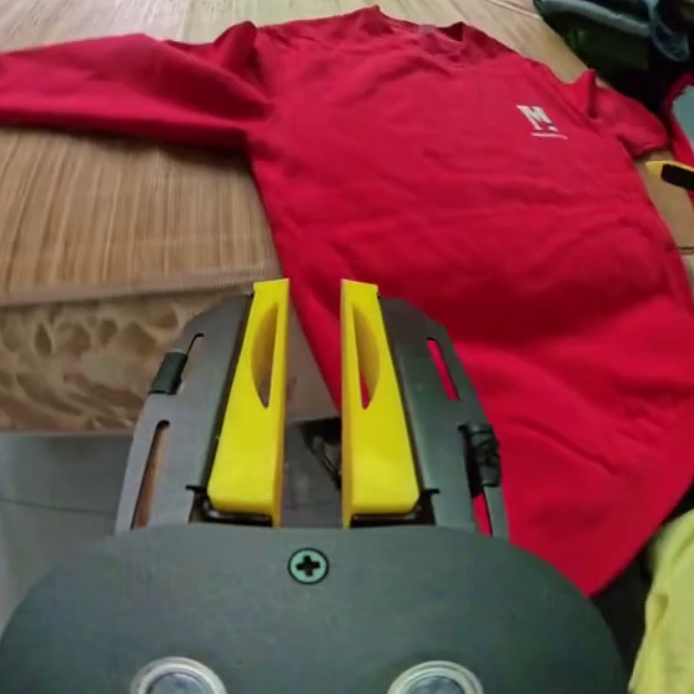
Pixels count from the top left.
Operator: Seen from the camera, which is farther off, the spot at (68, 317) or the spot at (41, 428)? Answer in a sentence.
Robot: Of the pair the spot at (68, 317) and the spot at (41, 428), the one farther out is the spot at (41, 428).
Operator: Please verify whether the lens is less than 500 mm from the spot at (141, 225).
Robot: Yes
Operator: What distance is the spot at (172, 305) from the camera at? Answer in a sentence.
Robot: The depth of the spot at (172, 305) is 238 mm.
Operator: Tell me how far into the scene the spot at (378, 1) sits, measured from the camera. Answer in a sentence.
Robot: Along the camera's viewing axis, the spot at (378, 1) is 416 mm out.
